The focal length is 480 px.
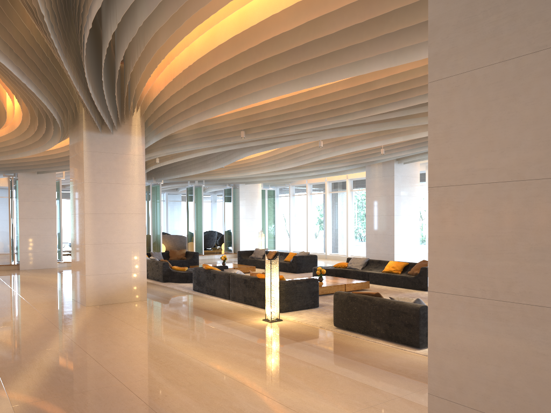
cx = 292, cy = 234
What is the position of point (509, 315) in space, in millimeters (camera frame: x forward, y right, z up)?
(2476, 1130, -422)

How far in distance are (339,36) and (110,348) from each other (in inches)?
194

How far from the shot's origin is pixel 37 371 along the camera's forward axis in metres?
5.41

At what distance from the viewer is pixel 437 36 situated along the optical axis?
2798 millimetres

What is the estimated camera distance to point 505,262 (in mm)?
2488

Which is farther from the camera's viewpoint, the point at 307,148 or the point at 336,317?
the point at 307,148

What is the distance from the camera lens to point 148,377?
5158 millimetres

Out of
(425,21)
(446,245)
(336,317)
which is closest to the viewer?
(446,245)

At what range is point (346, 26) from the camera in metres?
5.10

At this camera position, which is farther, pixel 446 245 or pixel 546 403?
pixel 446 245

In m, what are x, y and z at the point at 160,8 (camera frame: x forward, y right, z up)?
(5.05, -1.39, 2.38)

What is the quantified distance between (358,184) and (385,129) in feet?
34.8

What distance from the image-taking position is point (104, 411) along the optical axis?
4249 mm

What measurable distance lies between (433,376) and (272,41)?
4624 millimetres

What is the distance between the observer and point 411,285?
38.1 feet

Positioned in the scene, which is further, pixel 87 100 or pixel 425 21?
pixel 87 100

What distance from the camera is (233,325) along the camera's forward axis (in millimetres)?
7750

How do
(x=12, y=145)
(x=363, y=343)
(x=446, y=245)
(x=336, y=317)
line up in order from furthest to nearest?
(x=12, y=145) > (x=336, y=317) > (x=363, y=343) > (x=446, y=245)

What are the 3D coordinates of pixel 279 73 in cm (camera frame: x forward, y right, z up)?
(657, -17, 221)

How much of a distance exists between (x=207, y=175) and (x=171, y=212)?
32.6ft

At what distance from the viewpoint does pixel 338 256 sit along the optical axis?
68.4 ft

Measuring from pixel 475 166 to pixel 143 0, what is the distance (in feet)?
12.3

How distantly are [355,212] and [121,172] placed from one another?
39.4 ft
